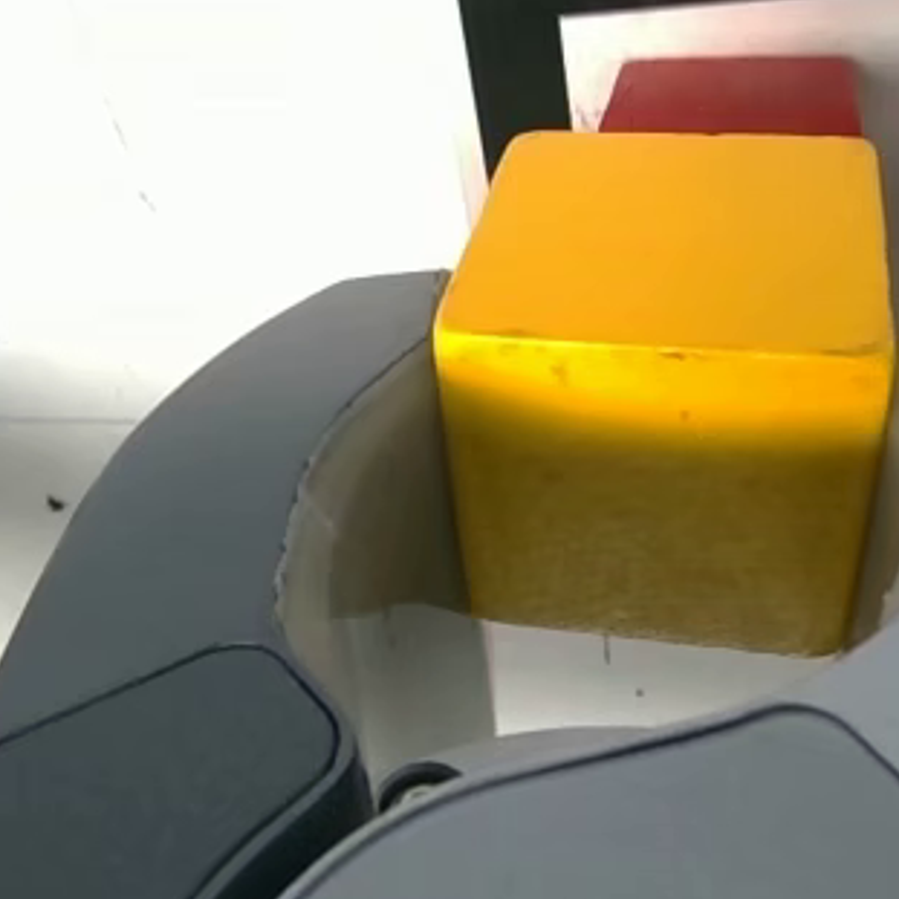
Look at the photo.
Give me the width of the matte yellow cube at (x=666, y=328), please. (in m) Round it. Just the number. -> 0.04
